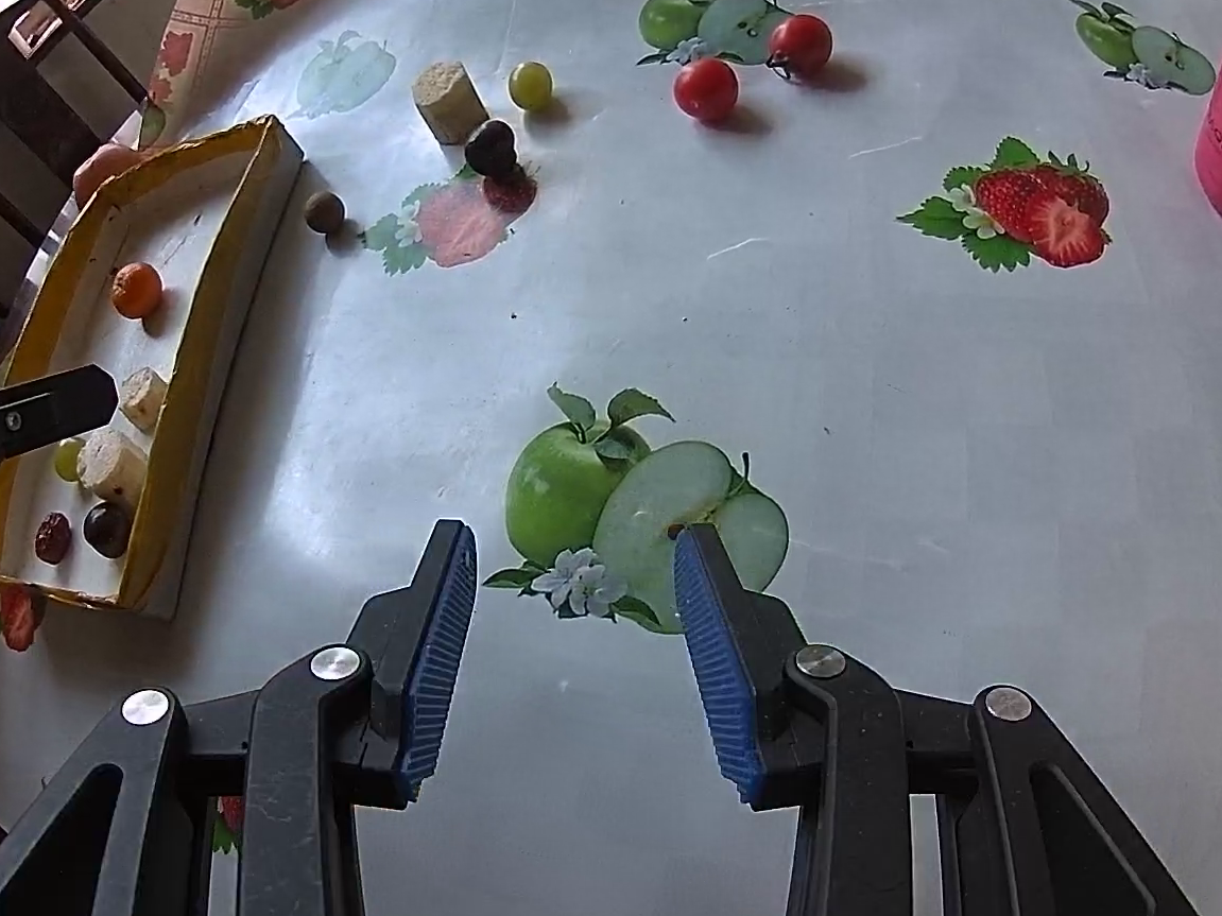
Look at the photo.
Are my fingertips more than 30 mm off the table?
yes

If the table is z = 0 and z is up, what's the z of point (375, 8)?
38 mm

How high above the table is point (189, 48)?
75 mm

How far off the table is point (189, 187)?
24 mm

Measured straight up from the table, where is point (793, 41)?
20 mm

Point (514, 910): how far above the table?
0 mm

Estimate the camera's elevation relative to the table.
187 mm

